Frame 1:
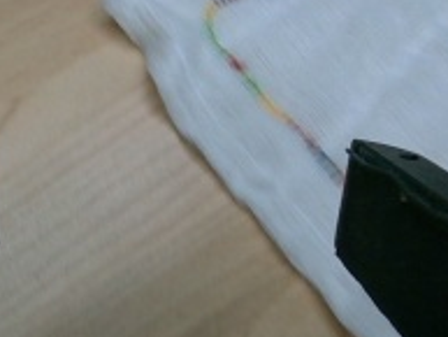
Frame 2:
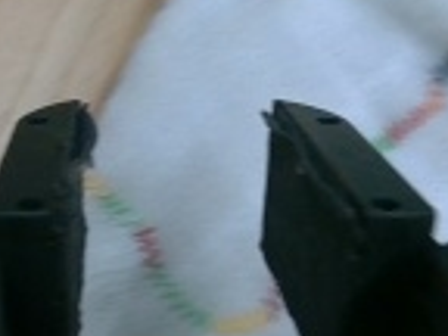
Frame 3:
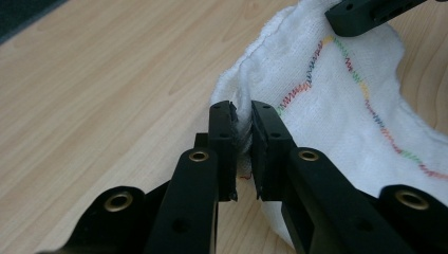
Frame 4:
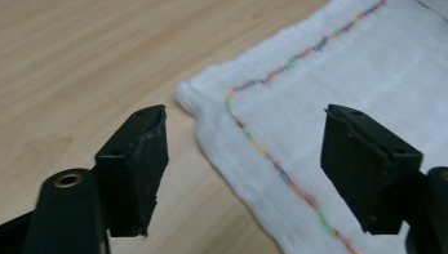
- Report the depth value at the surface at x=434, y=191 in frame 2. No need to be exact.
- 7 in
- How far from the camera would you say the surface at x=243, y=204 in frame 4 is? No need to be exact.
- 6 in
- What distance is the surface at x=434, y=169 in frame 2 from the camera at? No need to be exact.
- 7 in
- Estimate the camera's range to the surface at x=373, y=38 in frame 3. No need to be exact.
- 6 in
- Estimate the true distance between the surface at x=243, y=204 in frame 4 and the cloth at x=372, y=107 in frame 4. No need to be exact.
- 5 in
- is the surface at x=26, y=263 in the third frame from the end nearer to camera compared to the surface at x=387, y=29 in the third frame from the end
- yes
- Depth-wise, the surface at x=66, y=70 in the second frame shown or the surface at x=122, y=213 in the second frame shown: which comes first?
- the surface at x=122, y=213 in the second frame shown
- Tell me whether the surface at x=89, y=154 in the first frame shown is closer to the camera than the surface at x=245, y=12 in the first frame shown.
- yes
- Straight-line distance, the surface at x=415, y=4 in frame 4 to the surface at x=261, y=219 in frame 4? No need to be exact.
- 10 in
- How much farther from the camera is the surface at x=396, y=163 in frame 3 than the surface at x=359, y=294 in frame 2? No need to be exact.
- 3 in
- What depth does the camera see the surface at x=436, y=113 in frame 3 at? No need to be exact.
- 7 in
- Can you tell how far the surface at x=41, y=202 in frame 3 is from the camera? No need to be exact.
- 6 in
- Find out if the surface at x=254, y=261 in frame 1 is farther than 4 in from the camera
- yes
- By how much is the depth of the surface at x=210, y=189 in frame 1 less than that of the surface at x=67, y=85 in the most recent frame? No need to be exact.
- 2 in
